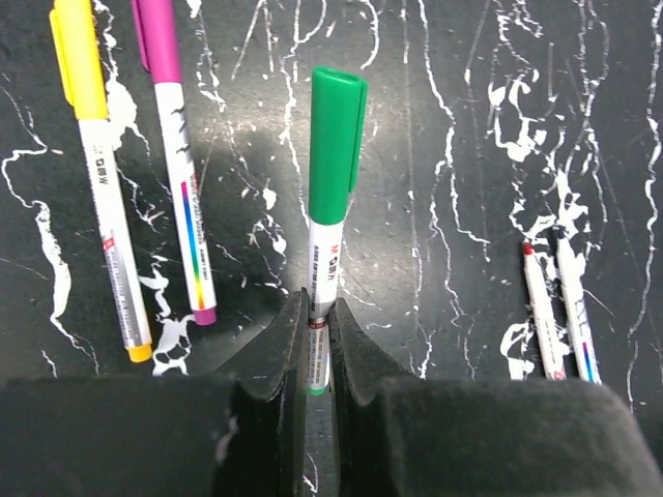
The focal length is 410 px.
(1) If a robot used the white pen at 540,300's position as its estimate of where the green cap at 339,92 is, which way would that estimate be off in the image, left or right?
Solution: right
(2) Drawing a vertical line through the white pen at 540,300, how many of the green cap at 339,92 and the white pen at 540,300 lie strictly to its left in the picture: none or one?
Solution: one
